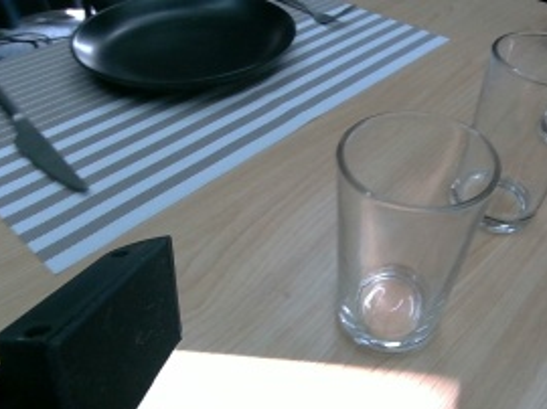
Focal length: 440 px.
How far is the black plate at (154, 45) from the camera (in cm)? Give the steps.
Physical size: about 20.2 cm
Edges: (71, 45), (288, 45)
Size in pixels = 288 - 71 = 217 px
Depth = focal length * physical size / size in pixels = 440 * 20.2 / 217 = 41.0 cm
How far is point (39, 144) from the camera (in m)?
0.34
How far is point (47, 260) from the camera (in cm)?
27.1
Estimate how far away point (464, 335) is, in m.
0.25
